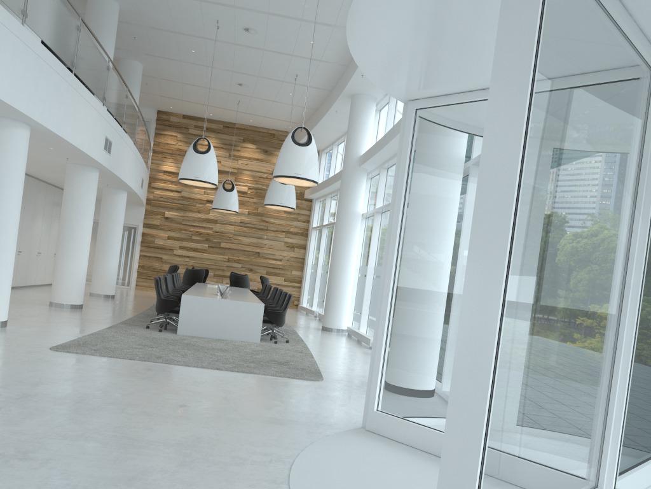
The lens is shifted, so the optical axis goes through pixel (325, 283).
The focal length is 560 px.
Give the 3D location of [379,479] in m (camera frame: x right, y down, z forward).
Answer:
(0.39, 1.40, 4.04)

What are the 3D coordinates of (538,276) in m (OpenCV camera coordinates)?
(0.82, -0.03, 2.18)

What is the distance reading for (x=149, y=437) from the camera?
14.2 ft

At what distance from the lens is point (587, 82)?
2126 millimetres

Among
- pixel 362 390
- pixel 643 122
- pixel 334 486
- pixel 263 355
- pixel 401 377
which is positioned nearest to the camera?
pixel 643 122

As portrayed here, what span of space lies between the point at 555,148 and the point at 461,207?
8.83 feet

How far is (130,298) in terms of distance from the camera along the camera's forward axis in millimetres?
16691

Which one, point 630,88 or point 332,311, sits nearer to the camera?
point 630,88

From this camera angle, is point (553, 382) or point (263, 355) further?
point (263, 355)

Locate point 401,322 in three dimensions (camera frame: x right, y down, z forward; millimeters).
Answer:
(699, 357, 5187)

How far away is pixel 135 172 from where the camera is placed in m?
15.6

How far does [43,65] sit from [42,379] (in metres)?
5.01

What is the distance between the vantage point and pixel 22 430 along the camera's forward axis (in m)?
4.11

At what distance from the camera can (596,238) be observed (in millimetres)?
2078

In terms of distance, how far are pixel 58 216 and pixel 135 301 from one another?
14.4ft

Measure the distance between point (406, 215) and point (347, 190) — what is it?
9412 millimetres

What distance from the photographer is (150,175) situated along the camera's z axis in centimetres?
2088

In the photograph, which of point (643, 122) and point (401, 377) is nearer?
point (643, 122)

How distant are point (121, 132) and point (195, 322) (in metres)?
5.50

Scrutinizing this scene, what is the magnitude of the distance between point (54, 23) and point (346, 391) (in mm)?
6999

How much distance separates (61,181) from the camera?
15.8m

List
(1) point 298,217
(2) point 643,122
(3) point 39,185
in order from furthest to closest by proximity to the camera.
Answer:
(1) point 298,217
(3) point 39,185
(2) point 643,122

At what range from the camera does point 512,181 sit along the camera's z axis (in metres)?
2.25
